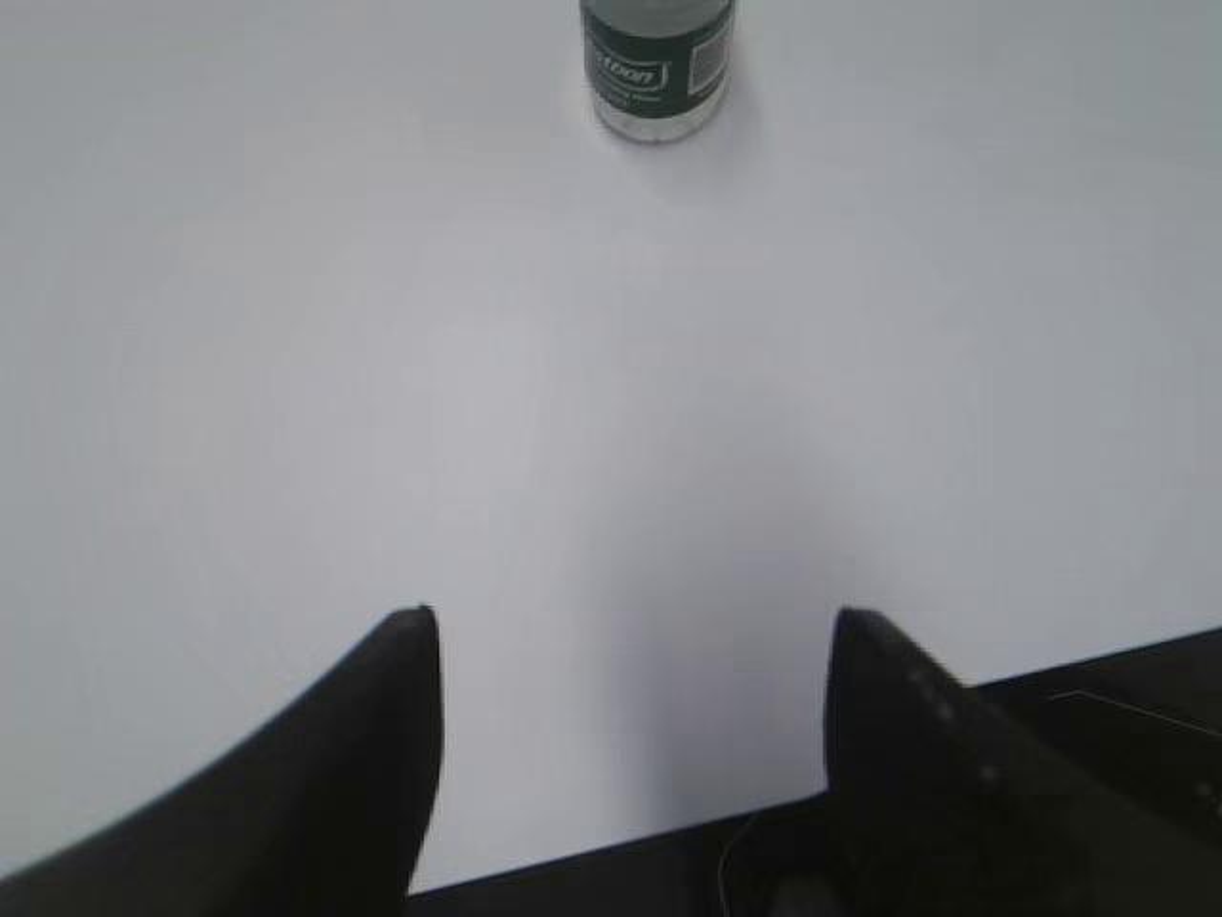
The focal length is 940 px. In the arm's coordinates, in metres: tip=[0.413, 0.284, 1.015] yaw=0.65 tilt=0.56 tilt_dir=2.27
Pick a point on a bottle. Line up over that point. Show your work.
Bottle: pixel (655, 52)
Spot straight below the gripper: (640, 632)
Offset right in the picture ≈ 0.006 m
Offset up in the picture ≈ 0.199 m
Picture right, in the arm's axes = (cos(yaw), sin(yaw)) = (cos(0.65), sin(0.65)) = (0.796, 0.605)
Picture up, in the arm's axes = (-sin(yaw), cos(yaw)) = (-0.605, 0.796)
Move = offset right * picture right + offset up * picture up = 0.006 * (0.796, 0.605) + 0.199 * (-0.605, 0.796) = (-0.116, 0.162) m
New position = tip + move = (0.413, 0.284) + (-0.116, 0.162) = (0.297, 0.446) m
Distance to move = sqrt((-0.116)^2 + 0.162^2) = 0.199 m
Lined up before the move (within 0.02 m)? 0.199 >= 0.02, so no
